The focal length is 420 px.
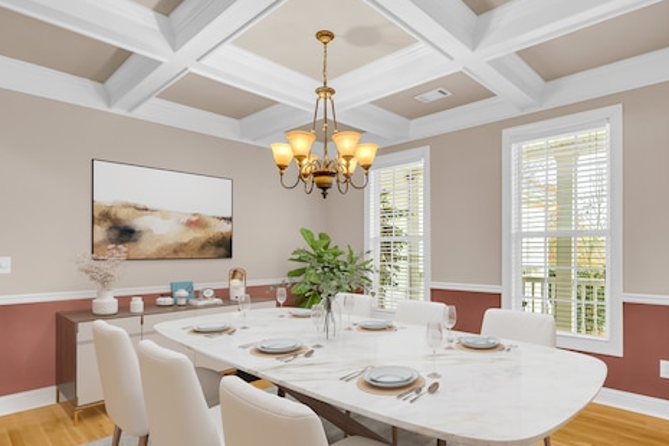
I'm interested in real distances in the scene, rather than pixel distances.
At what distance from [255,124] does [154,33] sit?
1875 millimetres

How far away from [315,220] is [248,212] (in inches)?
40.5

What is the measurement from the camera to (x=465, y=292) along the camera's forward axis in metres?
4.16

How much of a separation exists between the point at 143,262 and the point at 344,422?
270 cm

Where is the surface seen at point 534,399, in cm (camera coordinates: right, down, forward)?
(67, 59, 135)

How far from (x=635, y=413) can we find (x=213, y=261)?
398 cm

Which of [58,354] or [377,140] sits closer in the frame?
[58,354]

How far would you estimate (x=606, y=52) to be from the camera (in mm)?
3052

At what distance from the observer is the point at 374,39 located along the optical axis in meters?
2.91

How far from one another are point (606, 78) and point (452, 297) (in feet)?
7.66

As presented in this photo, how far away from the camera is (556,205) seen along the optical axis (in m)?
3.61

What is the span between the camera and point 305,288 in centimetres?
413

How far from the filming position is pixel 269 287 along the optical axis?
4.91 m

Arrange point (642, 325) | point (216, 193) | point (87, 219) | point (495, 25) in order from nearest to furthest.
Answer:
point (495, 25) → point (642, 325) → point (87, 219) → point (216, 193)

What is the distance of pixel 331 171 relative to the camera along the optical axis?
102 inches

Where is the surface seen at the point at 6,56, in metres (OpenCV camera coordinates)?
(-2.42, -1.22, 3.28)

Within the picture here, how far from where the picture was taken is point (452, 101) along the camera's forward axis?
13.3 ft

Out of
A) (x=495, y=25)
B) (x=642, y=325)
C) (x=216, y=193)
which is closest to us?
(x=495, y=25)

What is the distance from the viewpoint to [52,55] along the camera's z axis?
127 inches

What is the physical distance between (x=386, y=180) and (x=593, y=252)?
2.41 meters

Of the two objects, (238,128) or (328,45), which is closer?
(328,45)

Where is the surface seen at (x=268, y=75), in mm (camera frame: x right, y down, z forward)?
(-503, -1131, 3329)

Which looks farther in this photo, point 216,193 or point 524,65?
point 216,193
